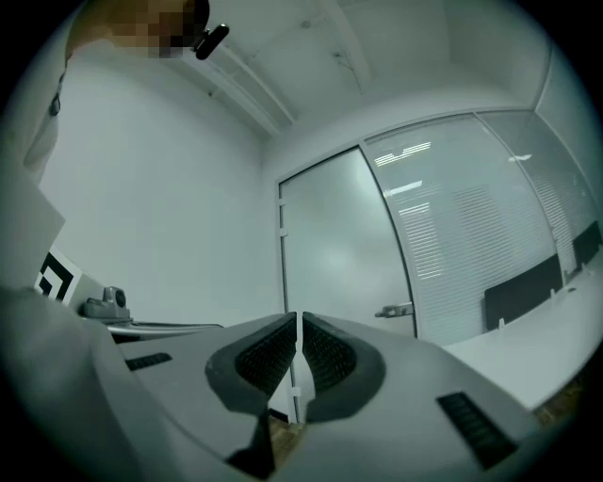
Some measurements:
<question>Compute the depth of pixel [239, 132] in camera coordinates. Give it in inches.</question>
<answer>58.8 in.</answer>
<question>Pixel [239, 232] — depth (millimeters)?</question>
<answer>1191 mm.</answer>
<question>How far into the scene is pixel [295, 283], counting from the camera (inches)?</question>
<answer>43.3 in.</answer>
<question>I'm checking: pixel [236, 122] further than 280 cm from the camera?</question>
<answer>No.</answer>
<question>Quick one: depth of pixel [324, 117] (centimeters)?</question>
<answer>137.7 cm.</answer>
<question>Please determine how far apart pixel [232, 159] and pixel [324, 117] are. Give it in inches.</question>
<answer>46.9 in.</answer>
